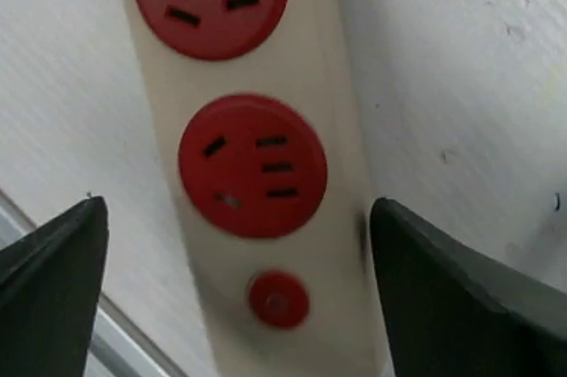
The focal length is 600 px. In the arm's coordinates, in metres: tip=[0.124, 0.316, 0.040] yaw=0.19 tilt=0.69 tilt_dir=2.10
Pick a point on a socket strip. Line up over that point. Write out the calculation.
Socket strip: at (310, 345)
Spot straight below the gripper: (237, 213)
Gap right in the picture: about 0.021 m
Gap up in the picture: about -0.029 m
Picture right, in the arm's axes = (cos(yaw), sin(yaw)) = (cos(0.19), sin(0.19)) = (0.982, 0.189)
Picture up, in the arm's axes = (-sin(yaw), cos(yaw)) = (-0.189, 0.982)
Move = gap right * picture right + gap up * picture up = 0.021 * (0.982, 0.189) + (-0.029) * (-0.189, 0.982) = (0.026, -0.025) m
Target = tip + move = (0.124, 0.316) + (0.026, -0.025) = (0.150, 0.291) m
Length of the move = sqrt(0.026^2 + (-0.025)^2) = 0.036 m
Lined up already (within 0.02 m)? 0.036 >= 0.02, so no
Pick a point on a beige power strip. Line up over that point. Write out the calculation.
Beige power strip: at (236, 26)
Spot straight below the gripper: (237, 213)
Gap right in the picture: about 0.006 m
Gap up in the picture: about 0.046 m
Picture right, in the arm's axes = (cos(yaw), sin(yaw)) = (cos(0.19), sin(0.19)) = (0.982, 0.189)
Picture up, in the arm's axes = (-sin(yaw), cos(yaw)) = (-0.189, 0.982)
Move = gap right * picture right + gap up * picture up = 0.006 * (0.982, 0.189) + 0.046 * (-0.189, 0.982) = (-0.003, 0.046) m
Target = tip + move = (0.124, 0.316) + (-0.003, 0.046) = (0.121, 0.362) m
Length of the move = sqrt((-0.003)^2 + 0.046^2) = 0.046 m
Lined up already (within 0.02 m)? 0.046 >= 0.02, so no
